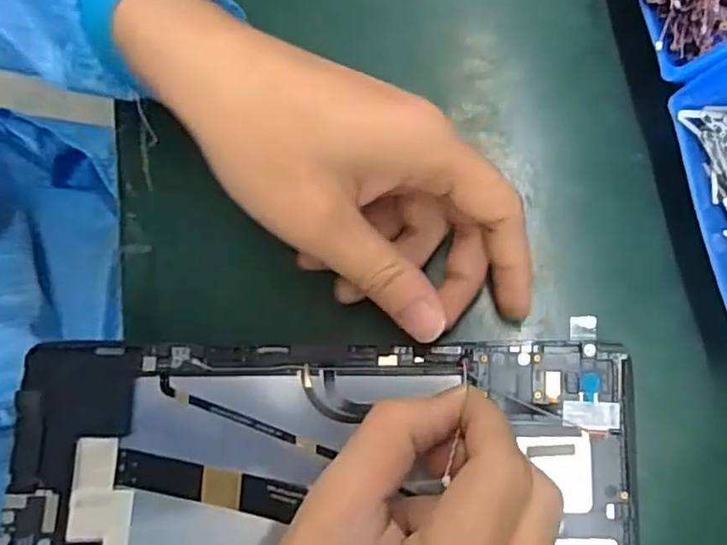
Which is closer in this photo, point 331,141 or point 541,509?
point 541,509

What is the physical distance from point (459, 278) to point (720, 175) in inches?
4.84

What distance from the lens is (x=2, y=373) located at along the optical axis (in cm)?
33.0

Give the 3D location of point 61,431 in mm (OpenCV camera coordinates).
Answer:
(-114, 62, 286)

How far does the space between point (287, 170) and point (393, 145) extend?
0.04 metres

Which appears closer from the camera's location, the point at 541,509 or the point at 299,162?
the point at 541,509

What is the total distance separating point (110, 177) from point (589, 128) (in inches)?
13.03

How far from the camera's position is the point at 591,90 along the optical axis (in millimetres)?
304

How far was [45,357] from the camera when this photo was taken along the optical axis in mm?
293

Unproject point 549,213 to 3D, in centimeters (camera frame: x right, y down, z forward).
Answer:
(9.0, -2.8, 29.8)

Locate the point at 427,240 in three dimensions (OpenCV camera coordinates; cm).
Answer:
(2.9, -1.4, 27.8)

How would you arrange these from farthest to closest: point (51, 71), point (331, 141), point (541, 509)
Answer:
point (51, 71) > point (331, 141) > point (541, 509)

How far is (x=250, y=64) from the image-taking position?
0.752 ft

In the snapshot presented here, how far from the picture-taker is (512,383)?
10.04 inches

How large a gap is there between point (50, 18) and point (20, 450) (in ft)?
0.54

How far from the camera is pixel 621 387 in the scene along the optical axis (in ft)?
0.81

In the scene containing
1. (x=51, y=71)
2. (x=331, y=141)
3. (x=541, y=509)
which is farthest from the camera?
(x=51, y=71)

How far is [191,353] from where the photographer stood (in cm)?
28.1

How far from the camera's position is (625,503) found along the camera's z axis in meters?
0.24

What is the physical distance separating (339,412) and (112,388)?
9.1 cm

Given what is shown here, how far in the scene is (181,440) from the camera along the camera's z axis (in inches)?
10.95

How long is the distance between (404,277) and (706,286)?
14.1 centimetres
